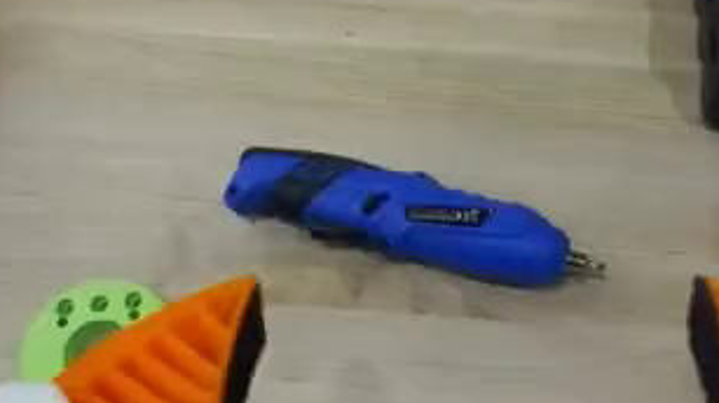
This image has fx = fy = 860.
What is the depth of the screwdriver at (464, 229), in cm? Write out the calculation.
Physical span ≈ 22.5 cm
Edges: (235, 173), (601, 263)
Span in the image = √((601 − 235)² + (263 − 173)²) = 377 px
Depth = focal length × physical span / span in the image = 860 × 22.5 / 377 = 51.3 cm
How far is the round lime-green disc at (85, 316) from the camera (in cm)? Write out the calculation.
Physical span ≈ 7.4 cm
Edges: (20, 360), (135, 284)
Span in the image = √((135 − 20)² + (360 − 284)²) = 138 px
Depth = focal length × physical span / span in the image = 860 × 7.4 / 138 = 46.1 cm
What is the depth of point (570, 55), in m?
0.575
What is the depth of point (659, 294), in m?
0.520
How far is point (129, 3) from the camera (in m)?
0.582
